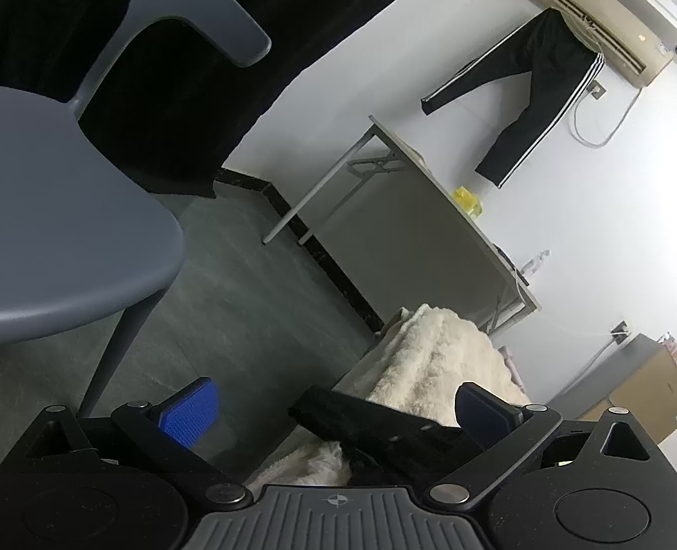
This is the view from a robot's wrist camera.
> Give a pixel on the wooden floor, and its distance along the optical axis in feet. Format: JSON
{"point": null, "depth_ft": null}
> Could you estimate how far the dark grey floor seen at x=259, y=299 is from the camera (feet)? Format: JSON
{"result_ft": 4.2}
> What's the z-distance of the folding table seen at x=436, y=185 from the camera (feet)? Format: JSON
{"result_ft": 4.4}
